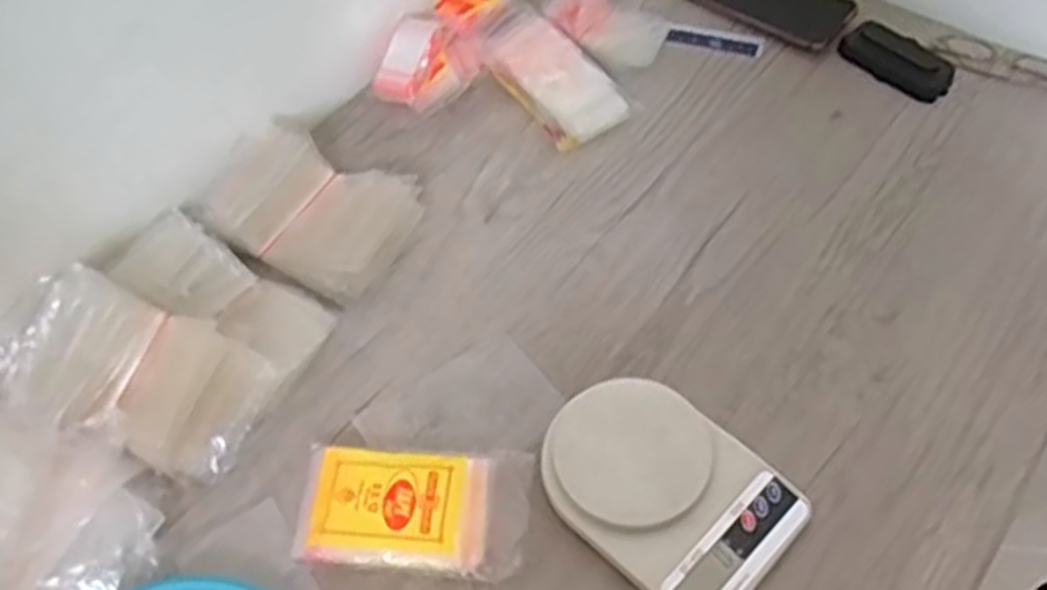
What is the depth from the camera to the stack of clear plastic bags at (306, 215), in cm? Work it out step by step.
Opposite edges: (230, 157), (400, 253)
Physical size across the view ~ 16.9 cm
Size in the image = sqrt((400 - 230)**2 + (253 - 157)**2) = 195 px
Focal length ~ 950 px
Distance from the camera = focal length * physical size / size in the image = 950 * 16.9 / 195 = 82.3 cm
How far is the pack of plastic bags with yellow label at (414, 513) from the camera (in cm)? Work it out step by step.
Opposite edges: (305, 493), (528, 520)
Physical size across the view ~ 16.5 cm
Size in the image = sqrt((528 - 305)**2 + (520 - 493)**2) = 225 px
Distance from the camera = focal length * physical size / size in the image = 950 * 16.5 / 225 = 69.7 cm
